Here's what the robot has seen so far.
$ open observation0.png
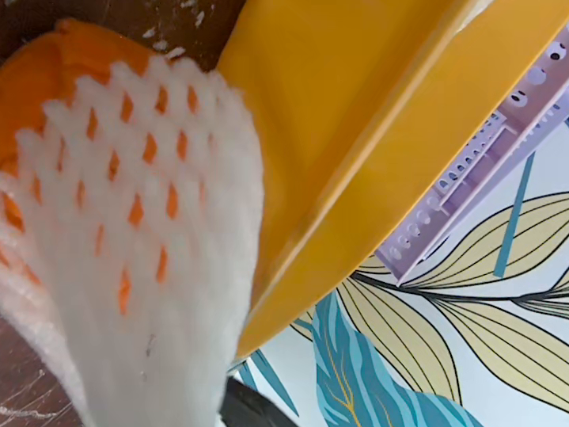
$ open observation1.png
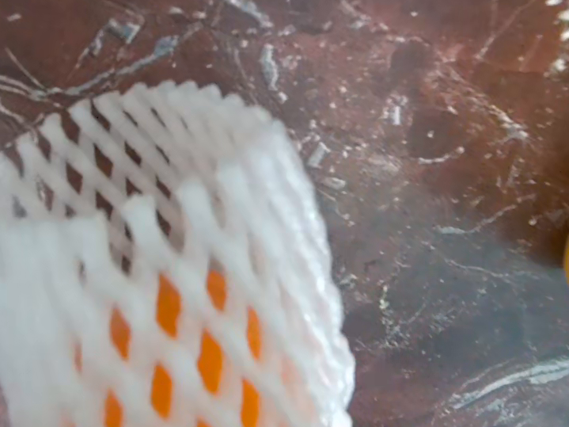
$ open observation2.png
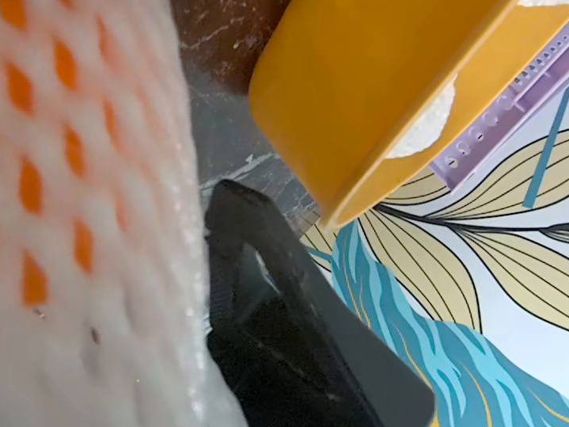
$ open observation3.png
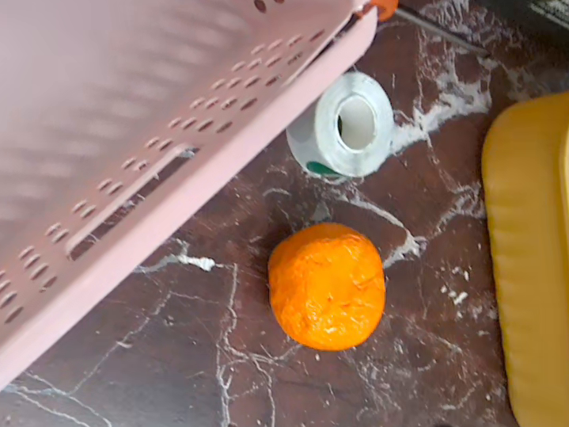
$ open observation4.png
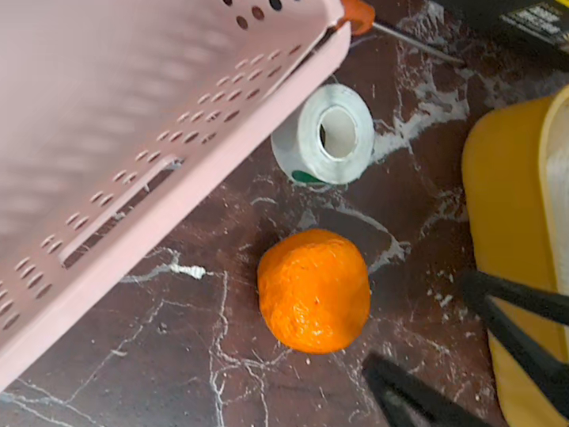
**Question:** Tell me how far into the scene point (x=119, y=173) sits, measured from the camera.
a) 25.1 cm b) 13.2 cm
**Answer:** a

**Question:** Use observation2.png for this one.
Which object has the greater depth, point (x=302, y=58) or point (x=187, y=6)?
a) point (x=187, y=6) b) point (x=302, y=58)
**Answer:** b

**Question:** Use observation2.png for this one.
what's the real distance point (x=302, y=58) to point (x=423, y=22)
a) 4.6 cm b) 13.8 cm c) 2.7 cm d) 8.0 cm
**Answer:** a

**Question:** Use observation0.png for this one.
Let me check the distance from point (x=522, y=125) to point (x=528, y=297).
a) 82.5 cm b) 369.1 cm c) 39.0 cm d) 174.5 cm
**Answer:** c

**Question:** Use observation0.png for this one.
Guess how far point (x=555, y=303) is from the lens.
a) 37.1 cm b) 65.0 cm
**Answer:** b

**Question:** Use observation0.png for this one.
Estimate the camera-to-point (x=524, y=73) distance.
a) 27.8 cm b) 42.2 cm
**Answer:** a

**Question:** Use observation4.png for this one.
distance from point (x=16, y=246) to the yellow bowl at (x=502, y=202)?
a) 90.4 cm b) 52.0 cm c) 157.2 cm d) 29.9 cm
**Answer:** d

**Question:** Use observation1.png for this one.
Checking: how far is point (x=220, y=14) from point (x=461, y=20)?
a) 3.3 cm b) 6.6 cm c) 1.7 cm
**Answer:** b

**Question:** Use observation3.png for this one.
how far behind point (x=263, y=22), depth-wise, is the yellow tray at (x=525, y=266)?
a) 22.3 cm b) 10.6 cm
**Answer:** b

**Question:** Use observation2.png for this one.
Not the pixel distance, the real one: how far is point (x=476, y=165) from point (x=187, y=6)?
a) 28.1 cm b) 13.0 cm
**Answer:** a

